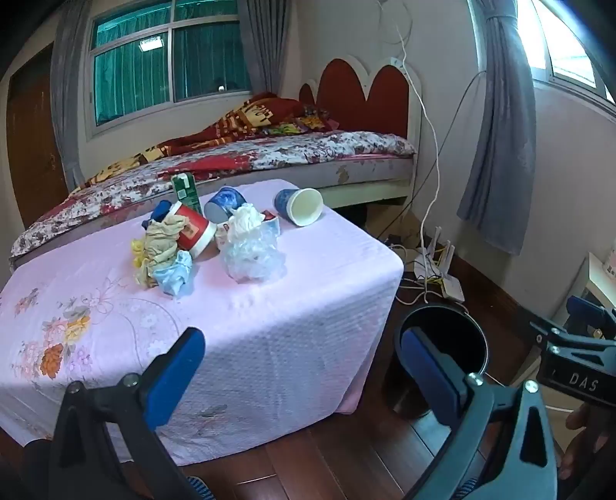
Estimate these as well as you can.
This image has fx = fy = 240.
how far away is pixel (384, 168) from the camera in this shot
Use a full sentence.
The picture puts pixel (384, 168) at a depth of 37.3 inches.
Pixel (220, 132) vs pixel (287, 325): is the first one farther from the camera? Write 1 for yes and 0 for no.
1
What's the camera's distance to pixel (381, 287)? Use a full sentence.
Judging by eye, pixel (381, 287) is 12.7 inches from the camera.
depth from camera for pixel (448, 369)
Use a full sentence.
The z-distance from the camera to pixel (448, 369) is 2.8 inches.
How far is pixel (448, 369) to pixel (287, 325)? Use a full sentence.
Measured point to point, pixel (448, 369) and pixel (287, 325) are 8.8 inches apart.
